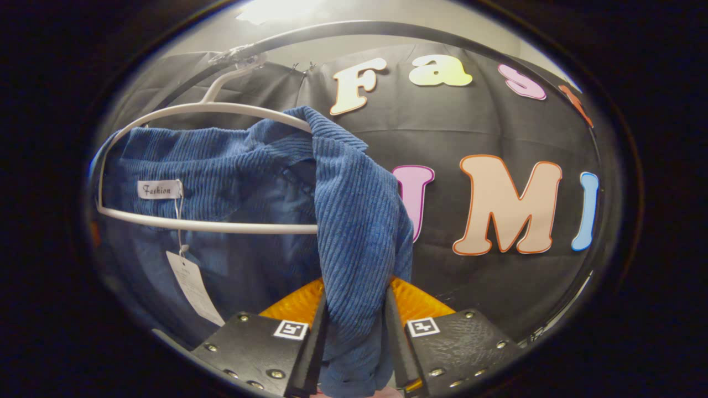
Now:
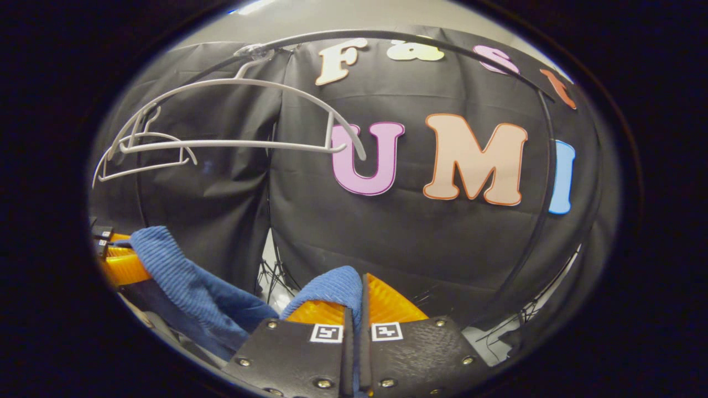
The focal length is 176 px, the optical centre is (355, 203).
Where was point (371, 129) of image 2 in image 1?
[396, 174]
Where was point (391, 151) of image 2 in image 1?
[418, 201]
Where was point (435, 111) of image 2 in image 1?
[468, 151]
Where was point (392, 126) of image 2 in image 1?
[420, 170]
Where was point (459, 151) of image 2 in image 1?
[496, 200]
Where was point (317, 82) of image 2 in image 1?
[332, 111]
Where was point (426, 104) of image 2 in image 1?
[456, 141]
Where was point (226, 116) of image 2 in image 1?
hidden
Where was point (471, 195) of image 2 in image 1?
[504, 248]
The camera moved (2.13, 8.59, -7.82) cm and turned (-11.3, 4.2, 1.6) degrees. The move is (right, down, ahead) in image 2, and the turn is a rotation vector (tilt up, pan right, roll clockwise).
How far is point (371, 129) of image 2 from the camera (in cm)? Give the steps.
Same point in image 1: (396, 174)
Lens distortion: too large to triangulate
Estimated depth ≈ 56.4 cm
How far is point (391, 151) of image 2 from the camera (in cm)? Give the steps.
Same point in image 1: (418, 201)
Lens distortion: too large to triangulate
Estimated depth ≈ 55.3 cm
